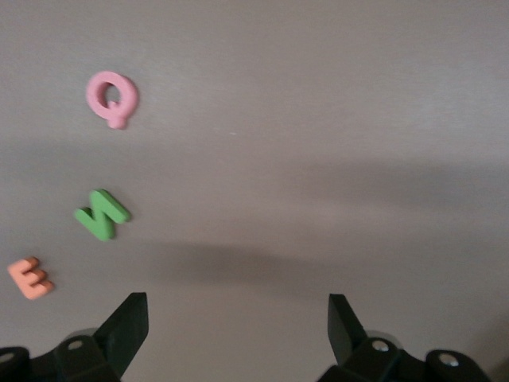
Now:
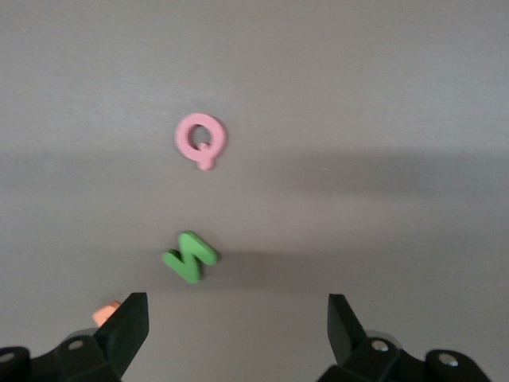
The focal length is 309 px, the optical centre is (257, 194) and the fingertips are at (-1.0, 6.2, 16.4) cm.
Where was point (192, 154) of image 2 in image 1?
[101, 112]
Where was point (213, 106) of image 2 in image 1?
[124, 65]
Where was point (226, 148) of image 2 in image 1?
[138, 109]
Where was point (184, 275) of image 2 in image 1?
[95, 232]
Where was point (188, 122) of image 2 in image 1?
[97, 80]
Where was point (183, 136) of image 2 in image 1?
[92, 93]
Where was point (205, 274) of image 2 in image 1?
[117, 234]
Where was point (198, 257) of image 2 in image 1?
[108, 215]
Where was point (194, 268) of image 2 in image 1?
[104, 226]
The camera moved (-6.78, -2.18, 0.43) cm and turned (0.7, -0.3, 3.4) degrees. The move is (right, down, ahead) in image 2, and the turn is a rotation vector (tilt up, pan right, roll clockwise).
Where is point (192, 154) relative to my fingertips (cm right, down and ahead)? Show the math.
In image 1: (101, 112)
Lens distortion: small
Corrected for the turn = (101, 112) rotated by (-0.7, 0.3, -3.4) degrees = (99, 126)
Disparity in x = 99 - 192 = -93 px
Pixels from centre = 99 - 257 = -158 px
Depth = (focal length * move right - pixels from centre * move ahead) / disparity = (309 * (-6.78) - (-158) * 0.43) / (-93) = (-2095.02 - (-67.94)) / (-93) = -2027.08 / (-93) = 21.8 cm
Right of the camera = (x - centre x) * depth / focal length = (192 - 257) * 21.8 / 309 = -4.6 cm
Down from the camera = (y - centre y) * depth / focal length = (154 - 194) * 21.8 / 309 = -2.8 cm
From the fingertips = (right, down, depth) - fingertips = (-4.6, -2.8, 21.8) - (-1.0, 6.2, 16.4) = (-3.6, -9.0, 5.4) cm
Between the fingers? no
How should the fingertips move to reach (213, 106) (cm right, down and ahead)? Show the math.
In image 1: (124, 65)
Lens distortion: small
Corrected for the turn = (124, 65) rotated by (-0.7, 0.3, -3.4) degrees = (119, 78)
Disparity in x = 119 - 213 = -94 px
Pixels from centre = 119 - 257 = -138 px
Depth = (focal length * move right - pixels from centre * move ahead) / disparity = (309 * (-6.78) - (-138) * 0.43) / (-94) = (-2095.02 - (-59.34)) / (-94) = -2035.68 / (-94) = 21.7 cm
Right of the camera = (x - centre x) * depth / focal length = (213 - 257) * 21.7 / 309 = -3.1 cm
Down from the camera = (y - centre y) * depth / focal length = (106 - 194) * 21.7 / 309 = -6.2 cm
From the fingertips = (right, down, depth) - fingertips = (-3.1, -6.2, 21.7) - (-1.0, 6.2, 16.4) = (-2.1, -12.4, 5.3) cm
Between the fingers? no
